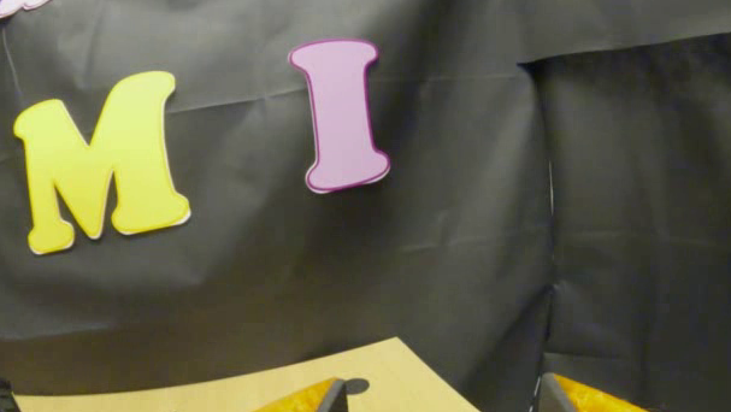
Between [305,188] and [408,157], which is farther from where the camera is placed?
[408,157]

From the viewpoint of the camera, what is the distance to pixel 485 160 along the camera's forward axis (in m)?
0.825

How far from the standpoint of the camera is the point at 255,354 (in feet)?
2.302

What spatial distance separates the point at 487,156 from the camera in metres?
0.825

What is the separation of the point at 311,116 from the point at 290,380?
1.859 ft

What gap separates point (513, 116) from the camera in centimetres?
82.0

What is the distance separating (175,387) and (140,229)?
14.88 inches

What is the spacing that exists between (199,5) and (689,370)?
136.6 centimetres

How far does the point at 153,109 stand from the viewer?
610mm

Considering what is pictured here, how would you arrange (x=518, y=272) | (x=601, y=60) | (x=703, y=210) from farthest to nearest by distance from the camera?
(x=518, y=272), (x=601, y=60), (x=703, y=210)

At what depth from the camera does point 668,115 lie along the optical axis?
1.815ft

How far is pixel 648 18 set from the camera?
0.509 metres

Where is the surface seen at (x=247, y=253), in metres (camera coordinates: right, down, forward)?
(-0.214, 0.093, 0.668)

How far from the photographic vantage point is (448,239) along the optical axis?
2.705 ft

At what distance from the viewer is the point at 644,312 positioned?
64.6 cm

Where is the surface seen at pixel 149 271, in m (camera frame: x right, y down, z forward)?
(-0.391, 0.122, 0.605)

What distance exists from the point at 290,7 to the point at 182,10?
0.768 ft

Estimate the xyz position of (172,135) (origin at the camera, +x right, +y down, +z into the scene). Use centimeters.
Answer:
(-35.0, -14.4, 62.3)

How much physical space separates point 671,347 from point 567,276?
32.6 centimetres

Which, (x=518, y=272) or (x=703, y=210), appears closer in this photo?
(x=703, y=210)

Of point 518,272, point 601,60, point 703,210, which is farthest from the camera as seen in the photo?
point 518,272

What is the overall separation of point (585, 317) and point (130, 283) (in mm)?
988

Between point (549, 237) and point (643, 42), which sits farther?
point (549, 237)
